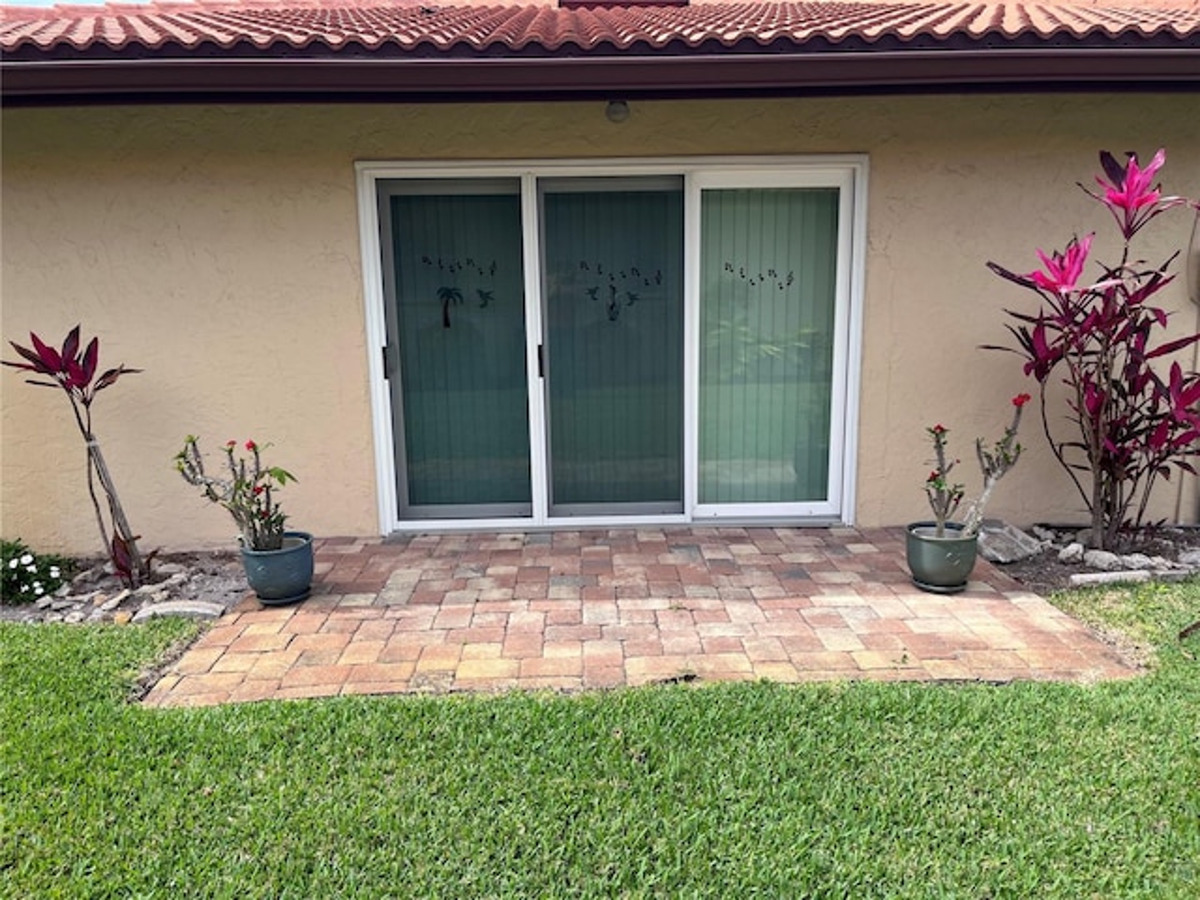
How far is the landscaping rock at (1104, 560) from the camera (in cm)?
468.8
